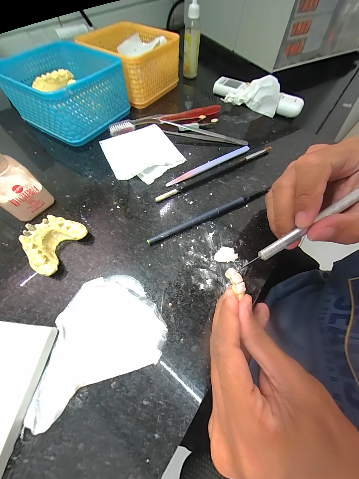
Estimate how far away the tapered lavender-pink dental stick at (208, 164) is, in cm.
23.2
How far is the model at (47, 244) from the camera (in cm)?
16.1
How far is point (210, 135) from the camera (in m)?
0.25
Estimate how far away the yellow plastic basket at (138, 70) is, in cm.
30.4
